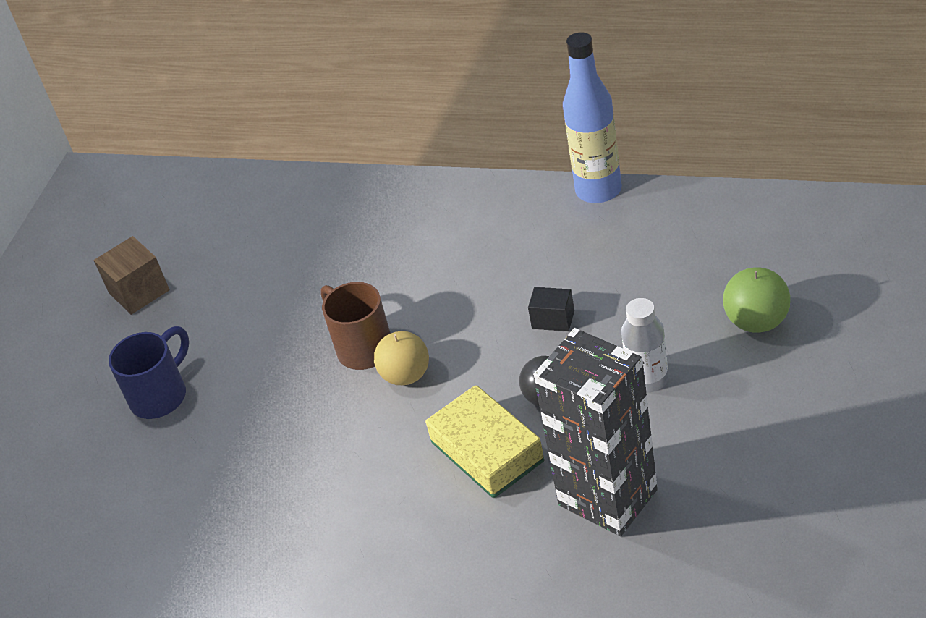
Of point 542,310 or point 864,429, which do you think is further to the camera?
point 542,310

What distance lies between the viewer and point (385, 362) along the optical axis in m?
1.724

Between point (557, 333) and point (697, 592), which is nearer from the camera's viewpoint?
point (697, 592)

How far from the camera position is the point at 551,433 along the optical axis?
151.1 centimetres

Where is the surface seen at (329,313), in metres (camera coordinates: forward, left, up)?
(1.780, 0.156, -0.006)

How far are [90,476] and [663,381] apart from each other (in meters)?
0.661

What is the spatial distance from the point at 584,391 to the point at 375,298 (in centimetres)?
42.0

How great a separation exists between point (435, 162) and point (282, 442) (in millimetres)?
1778

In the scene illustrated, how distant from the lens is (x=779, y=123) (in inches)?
131.35

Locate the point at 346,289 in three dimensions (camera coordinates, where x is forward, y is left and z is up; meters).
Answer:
(1.785, 0.136, 0.023)

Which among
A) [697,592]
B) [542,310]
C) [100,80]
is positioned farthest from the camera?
[100,80]

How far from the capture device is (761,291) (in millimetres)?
1682

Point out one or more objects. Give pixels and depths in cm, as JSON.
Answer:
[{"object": "block", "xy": [132, 275], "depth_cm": 189.0}]

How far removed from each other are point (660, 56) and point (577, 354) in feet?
7.317

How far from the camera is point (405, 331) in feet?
5.732

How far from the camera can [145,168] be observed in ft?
6.983

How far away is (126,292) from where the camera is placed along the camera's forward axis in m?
1.898

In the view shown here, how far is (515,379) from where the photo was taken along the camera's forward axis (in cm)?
173.8
